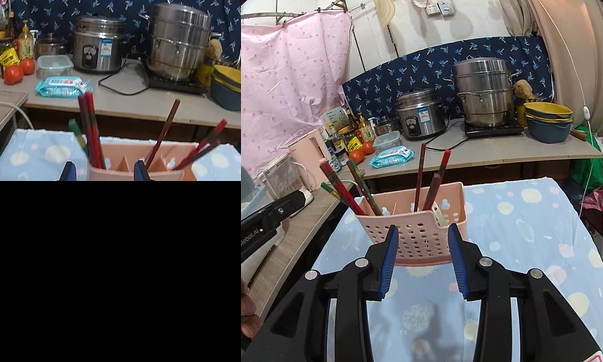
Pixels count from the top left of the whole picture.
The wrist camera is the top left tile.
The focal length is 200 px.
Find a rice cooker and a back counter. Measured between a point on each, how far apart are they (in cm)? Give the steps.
Rice cooker: pixel (101, 44), depth ≈ 82.3 cm
Back counter: pixel (136, 101), depth ≈ 71.0 cm
Gap in the image plane ≈ 28.4 cm
Depth gap = 82.3 − 71.0 = 11.3 cm
Distance = √(gap in the image plane² + depth gap²) = √(28.4² + 11.3²) = 30.6 cm
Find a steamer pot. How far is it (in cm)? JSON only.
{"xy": [181, 43], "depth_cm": 72.0}
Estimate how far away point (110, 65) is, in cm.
89.6
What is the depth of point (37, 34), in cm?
112.7
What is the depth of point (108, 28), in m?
0.816
